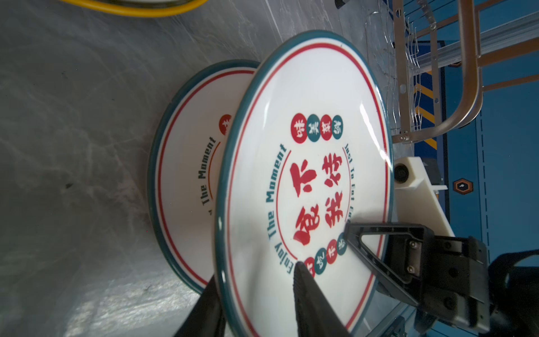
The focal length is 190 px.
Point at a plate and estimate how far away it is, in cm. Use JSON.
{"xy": [188, 148], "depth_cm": 14.9}
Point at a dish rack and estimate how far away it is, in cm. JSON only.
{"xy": [401, 40], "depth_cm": 26.3}
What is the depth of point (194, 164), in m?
0.15
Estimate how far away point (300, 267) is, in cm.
8.8
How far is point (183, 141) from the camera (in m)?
0.15
